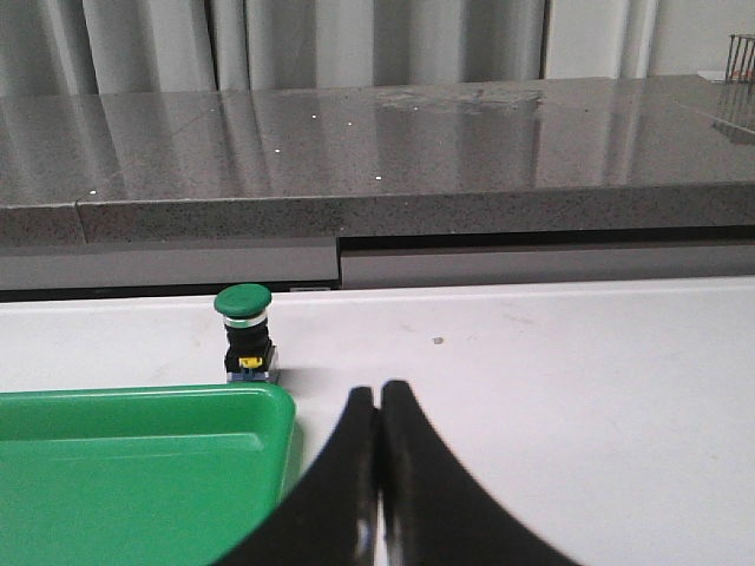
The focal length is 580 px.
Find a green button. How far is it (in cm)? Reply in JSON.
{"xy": [240, 301], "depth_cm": 39.3}
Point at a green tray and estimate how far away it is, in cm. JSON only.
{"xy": [150, 474], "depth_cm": 35.7}
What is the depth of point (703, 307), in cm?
51.6
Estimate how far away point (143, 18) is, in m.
1.048
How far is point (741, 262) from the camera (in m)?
0.554
